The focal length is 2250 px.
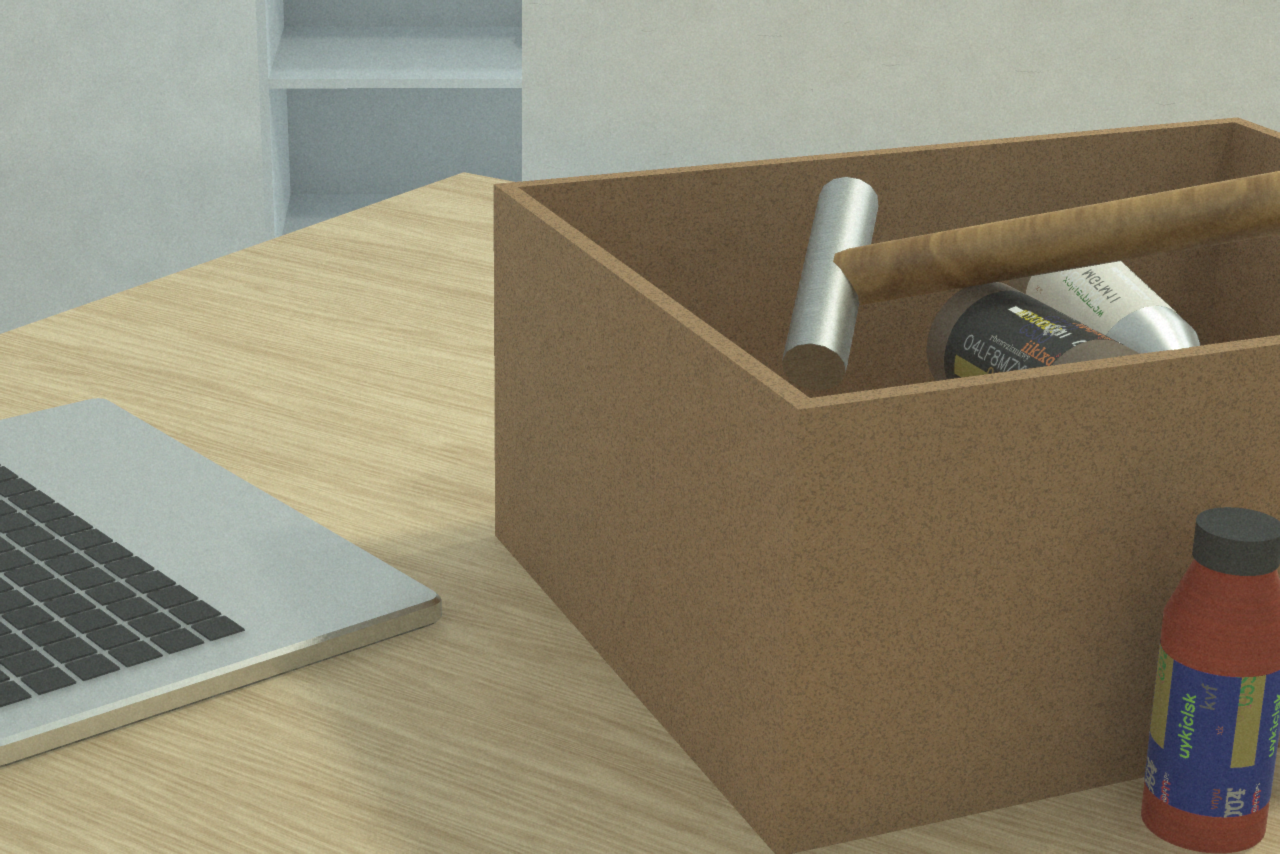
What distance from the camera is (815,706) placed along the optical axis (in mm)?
785

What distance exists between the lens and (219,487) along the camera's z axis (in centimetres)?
107.5

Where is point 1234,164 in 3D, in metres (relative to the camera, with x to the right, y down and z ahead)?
(0.300, -0.133, 1.139)

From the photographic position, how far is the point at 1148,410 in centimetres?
79.8

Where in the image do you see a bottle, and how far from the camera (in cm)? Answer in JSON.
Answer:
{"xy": [1218, 689], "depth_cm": 78.6}

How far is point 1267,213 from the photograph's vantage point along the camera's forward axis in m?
0.893

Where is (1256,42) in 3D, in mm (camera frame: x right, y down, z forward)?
(390, -243, 1425)

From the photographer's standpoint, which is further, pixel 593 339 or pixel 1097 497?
pixel 593 339

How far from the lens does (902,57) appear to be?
1560mm

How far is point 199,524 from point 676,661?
27.7cm

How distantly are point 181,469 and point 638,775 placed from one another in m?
0.347

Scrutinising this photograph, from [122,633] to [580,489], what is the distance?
0.648ft

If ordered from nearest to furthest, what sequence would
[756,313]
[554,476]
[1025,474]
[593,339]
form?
[1025,474], [593,339], [554,476], [756,313]

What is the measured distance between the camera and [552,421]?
3.162ft

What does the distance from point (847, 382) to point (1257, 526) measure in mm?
336

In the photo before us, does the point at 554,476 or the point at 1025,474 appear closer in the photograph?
the point at 1025,474

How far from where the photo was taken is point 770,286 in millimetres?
1061

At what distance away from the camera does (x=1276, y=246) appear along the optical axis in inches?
43.94
